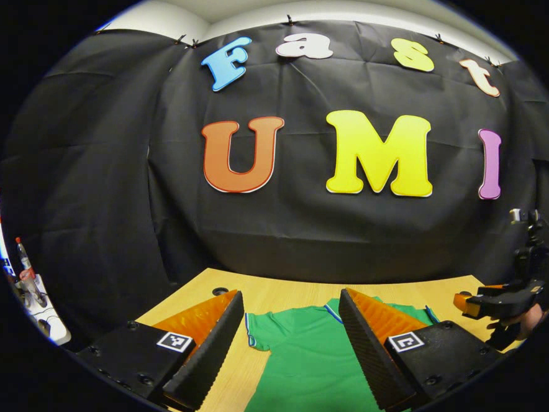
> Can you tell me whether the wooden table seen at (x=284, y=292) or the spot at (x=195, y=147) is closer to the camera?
the wooden table seen at (x=284, y=292)
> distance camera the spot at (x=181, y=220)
688 millimeters
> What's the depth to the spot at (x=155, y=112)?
640 millimeters
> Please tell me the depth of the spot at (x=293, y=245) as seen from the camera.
606 millimeters
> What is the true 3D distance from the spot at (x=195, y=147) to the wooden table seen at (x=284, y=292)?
636 millimeters
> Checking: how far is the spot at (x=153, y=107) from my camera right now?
629 millimeters
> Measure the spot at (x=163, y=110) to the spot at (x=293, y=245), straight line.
785 millimeters
